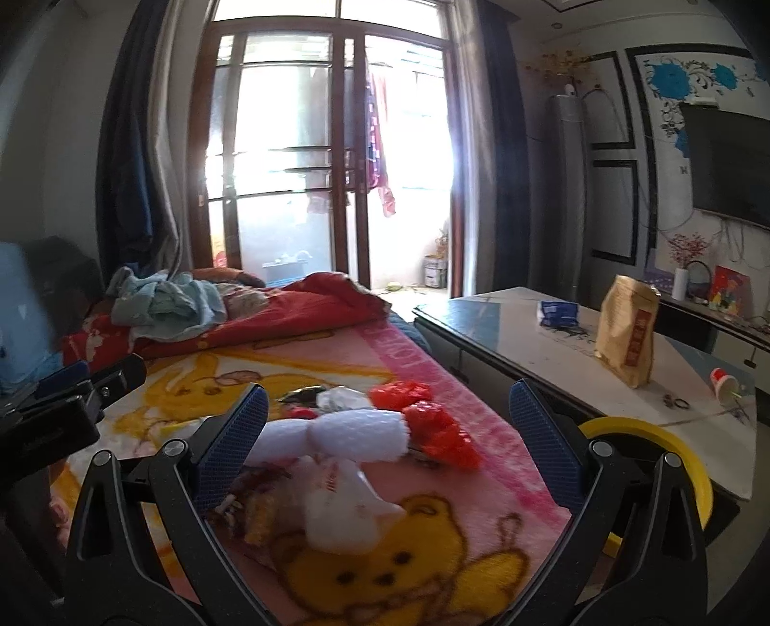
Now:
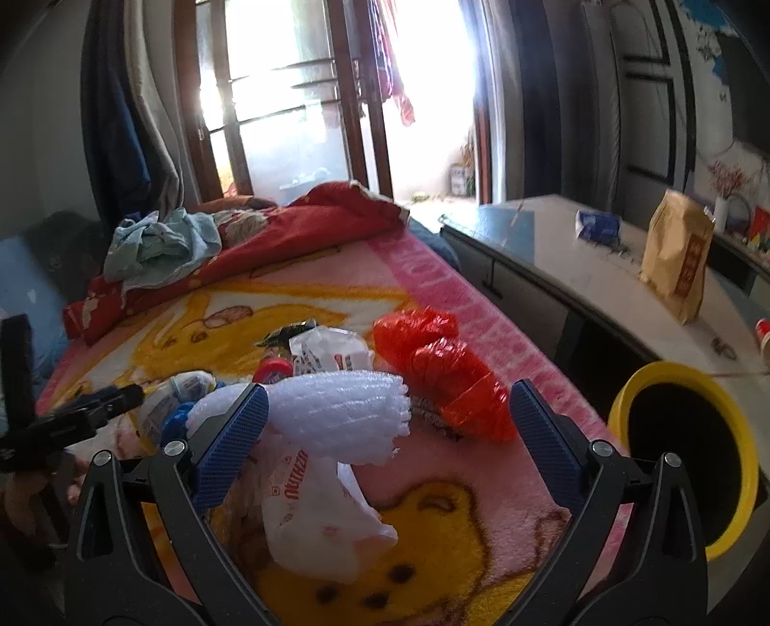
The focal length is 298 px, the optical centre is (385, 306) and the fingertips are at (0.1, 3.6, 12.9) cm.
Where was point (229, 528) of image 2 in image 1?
[261, 533]
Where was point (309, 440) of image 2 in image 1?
[345, 449]
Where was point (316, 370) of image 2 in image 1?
[342, 410]
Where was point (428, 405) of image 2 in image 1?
[412, 445]
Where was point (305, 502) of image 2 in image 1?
[338, 493]
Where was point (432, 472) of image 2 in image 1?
[418, 490]
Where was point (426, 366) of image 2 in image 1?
[411, 418]
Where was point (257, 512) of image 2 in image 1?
[293, 513]
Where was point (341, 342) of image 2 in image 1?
[353, 399]
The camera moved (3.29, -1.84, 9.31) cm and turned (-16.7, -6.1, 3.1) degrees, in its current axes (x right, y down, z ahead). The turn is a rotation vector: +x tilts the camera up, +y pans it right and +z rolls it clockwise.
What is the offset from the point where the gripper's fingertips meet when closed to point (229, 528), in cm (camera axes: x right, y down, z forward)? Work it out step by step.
Match in image 1: (261, 533)
Lens distortion: too large to triangulate
Depth by eye ≈ 11.9 cm
Right of the camera ≈ -9.1 cm
Down from the camera ≈ 13.0 cm
From the fingertips = (right, down, depth) - fingertips = (-9.1, 13.0, 11.9) - (0.1, 3.6, 12.9) = (-9.2, 9.4, -1.0) cm
Is that point where the fingertips would close? no
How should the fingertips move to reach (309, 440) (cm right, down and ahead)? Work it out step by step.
Match in image 1: (345, 449)
Lens distortion: small
With the camera's turn undone = (345, 449) rotated by (16.7, 6.1, -3.1) degrees = (384, 353)
Disparity in y = 353 - 440 = -87 px
Pixels from centre = 353 - 306 = 47 px
Depth = (focal length * move down - pixels from centre * move ahead) / disparity = (298 * (-1.84) - 47 * 9.31) / (-87) = (-548.32 - 437.57) / (-87) = -985.89 / (-87) = 11.3 cm
Right of the camera ≈ -3.2 cm
Down from the camera ≈ 5.6 cm
From the fingertips = (right, down, depth) - fingertips = (-3.2, 5.6, 11.3) - (0.1, 3.6, 12.9) = (-3.3, 2.0, -1.6) cm
Is that point where the fingertips would close? maybe
